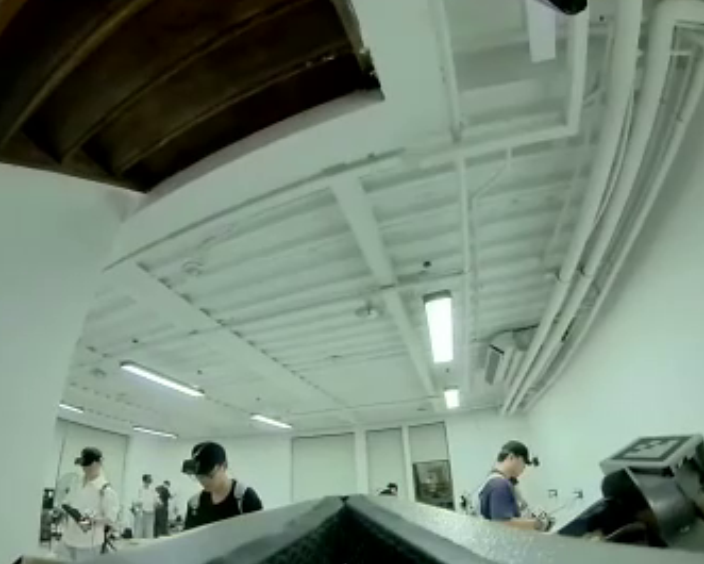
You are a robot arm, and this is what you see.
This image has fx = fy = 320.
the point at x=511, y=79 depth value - 3.7 ft
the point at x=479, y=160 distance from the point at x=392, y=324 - 5.9 ft
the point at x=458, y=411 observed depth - 15.4 ft
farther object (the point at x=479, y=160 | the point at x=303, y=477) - The point at x=303, y=477
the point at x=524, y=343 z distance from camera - 10.4 ft
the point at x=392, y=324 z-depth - 10.1 ft
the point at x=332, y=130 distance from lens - 4.2 ft
